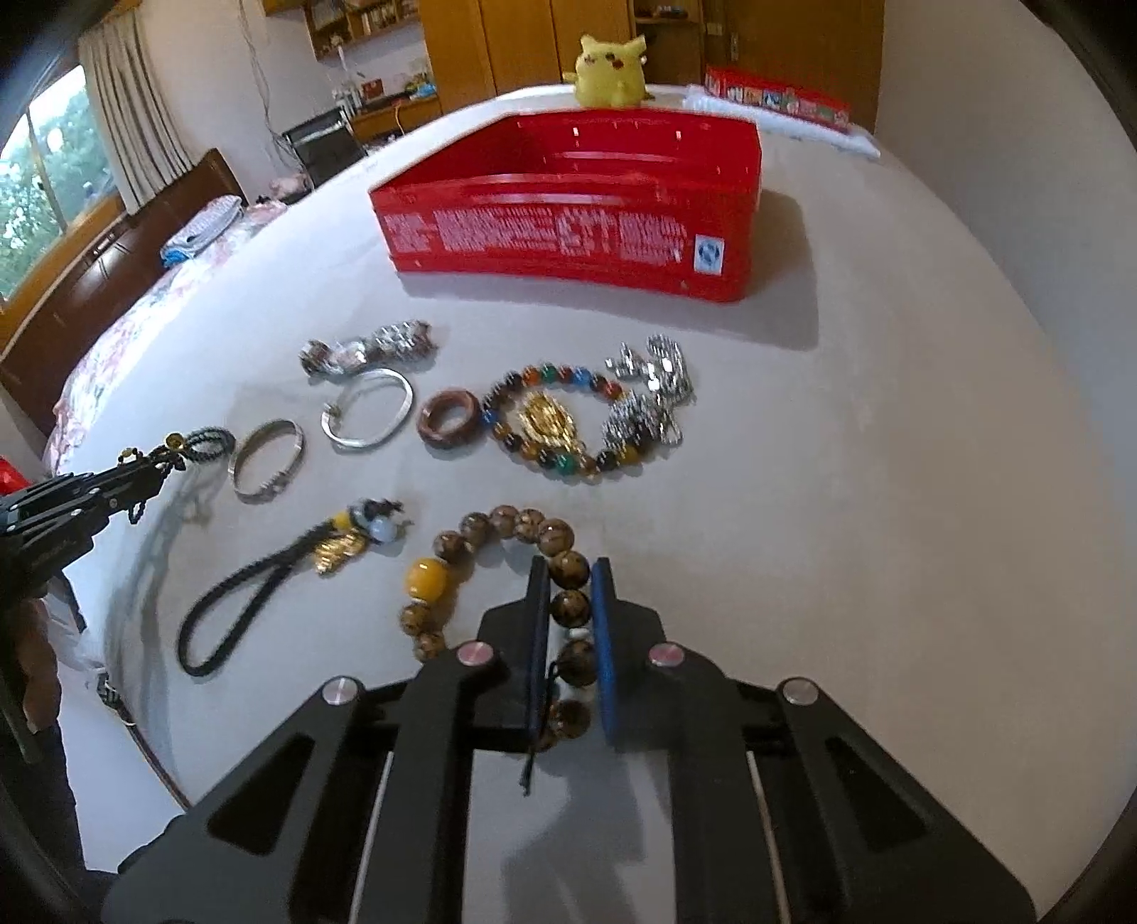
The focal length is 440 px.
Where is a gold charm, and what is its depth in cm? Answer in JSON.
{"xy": [546, 421], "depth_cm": 17.7}
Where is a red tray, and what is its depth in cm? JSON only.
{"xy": [645, 197], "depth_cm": 18.5}
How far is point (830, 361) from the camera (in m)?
0.190
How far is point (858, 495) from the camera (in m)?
0.149
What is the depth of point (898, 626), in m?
0.118
